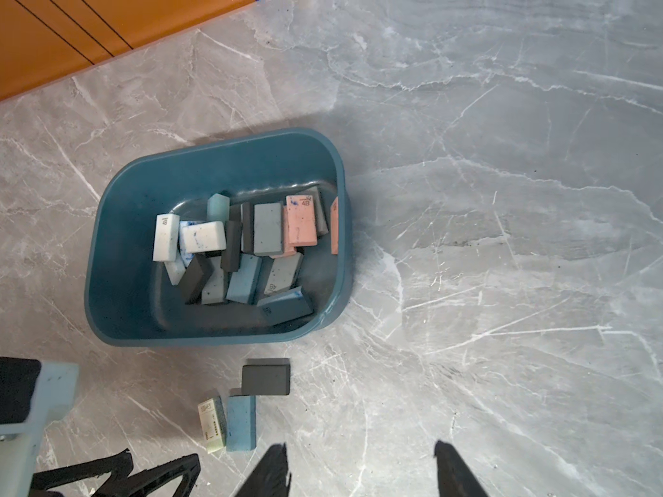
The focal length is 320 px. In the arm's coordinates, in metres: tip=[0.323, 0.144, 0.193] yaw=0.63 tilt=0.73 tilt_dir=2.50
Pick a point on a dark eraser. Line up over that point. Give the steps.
Dark eraser: at (198, 273)
Spot straight below the gripper: (420, 396)
Offset right in the image ≈ -0.206 m
Offset up in the image ≈ 0.102 m
Image right, in the arm's axes = (cos(yaw), sin(yaw)) = (cos(0.63), sin(0.63)) = (0.808, 0.589)
Image up, in the arm's axes = (-sin(yaw), cos(yaw)) = (-0.589, 0.808)
Move = offset right * image right + offset up * image up = -0.206 * (0.808, 0.589) + 0.102 * (-0.589, 0.808) = (-0.227, -0.039) m
Goal = tip + move = (0.323, 0.144) + (-0.227, -0.039) = (0.096, 0.105) m
Length of the move = sqrt((-0.227)^2 + (-0.039)^2) = 0.230 m
Lined up already (within 0.02 m)? 0.230 >= 0.02, so no
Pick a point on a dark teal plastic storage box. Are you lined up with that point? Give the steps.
Dark teal plastic storage box: at (262, 168)
Spot straight below the gripper: (420, 396)
Offset right in the image ≈ -0.141 m
Offset up in the image ≈ 0.194 m
Image right, in the arm's axes = (cos(yaw), sin(yaw)) = (cos(0.63), sin(0.63)) = (0.808, 0.589)
Image up, in the arm's axes = (-sin(yaw), cos(yaw)) = (-0.589, 0.808)
Move = offset right * image right + offset up * image up = -0.141 * (0.808, 0.589) + 0.194 * (-0.589, 0.808) = (-0.228, 0.074) m
Goal = tip + move = (0.323, 0.144) + (-0.228, 0.074) = (0.095, 0.218) m
Length of the move = sqrt((-0.228)^2 + 0.074^2) = 0.240 m
Lined up (within 0.02 m)? 0.240 >= 0.02, so no
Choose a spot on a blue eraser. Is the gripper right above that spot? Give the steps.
Blue eraser: at (243, 404)
Spot straight below the gripper: (420, 396)
Offset right in the image ≈ -0.159 m
Offset up in the image ≈ -0.011 m
Image right, in the arm's axes = (cos(yaw), sin(yaw)) = (cos(0.63), sin(0.63)) = (0.808, 0.589)
Image up, in the arm's axes = (-sin(yaw), cos(yaw)) = (-0.589, 0.808)
Move = offset right * image right + offset up * image up = -0.159 * (0.808, 0.589) + (-0.011) * (-0.589, 0.808) = (-0.122, -0.103) m
Goal = tip + move = (0.323, 0.144) + (-0.122, -0.103) = (0.201, 0.041) m
Length of the move = sqrt((-0.122)^2 + (-0.103)^2) = 0.160 m
Lined up (within 0.02 m)? 0.160 >= 0.02, so no
